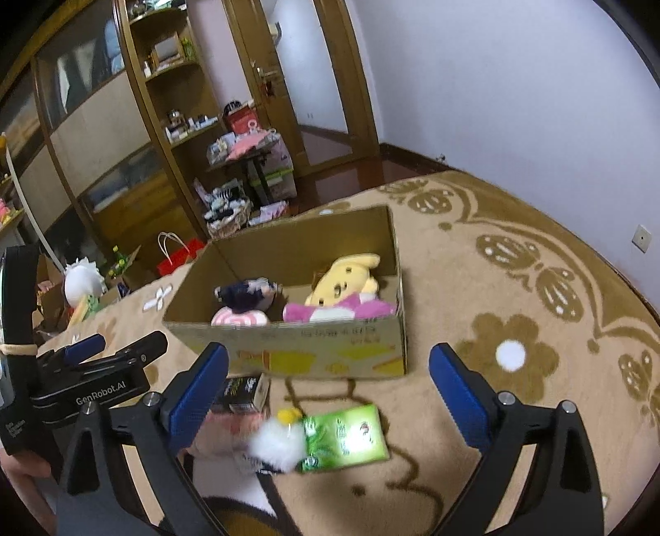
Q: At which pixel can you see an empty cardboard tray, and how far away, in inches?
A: No empty cardboard tray visible
Q: Along the viewing direction, how far away is the green packet (inches)? Leave out the unit.
A: 7.2
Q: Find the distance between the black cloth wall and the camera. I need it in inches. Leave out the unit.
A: No black cloth wall in this image
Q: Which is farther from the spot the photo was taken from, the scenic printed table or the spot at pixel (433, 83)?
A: Not found
Q: Point to a white fluffy toy, then give the depth in inches.
A: (276, 443), 7.0 in
Q: I wonder if the spot at pixel (177, 86) is further away from the camera than the open cardboard box at (289, 353).
A: Yes
Q: Range to the spot at pixel (504, 235) (inches)? Leave out the unit.
A: 13.5
